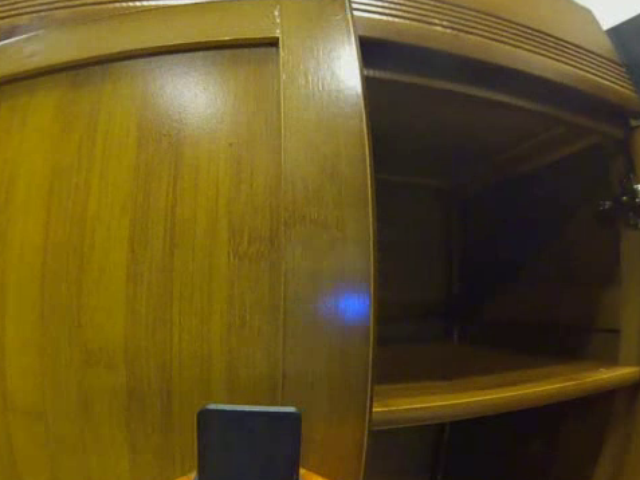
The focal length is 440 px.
Question: Estimate how far from the lens pixel x=458, y=286 is. In millimetres, please. Number only.
Answer: 593

Question: How far back from the lens is pixel x=42, y=445, in millimetres? Number only.
Answer: 147

Question: please estimate depth for pixel x=236, y=232
In millimetres, please. Number only.
Answer: 171

Question: Which is further into the scene, pixel x=86, y=334 or pixel x=529, y=122?
Answer: pixel x=529, y=122

Question: Pixel x=236, y=232 and pixel x=86, y=334: distance, in millimetres? Number only.
Answer: 83

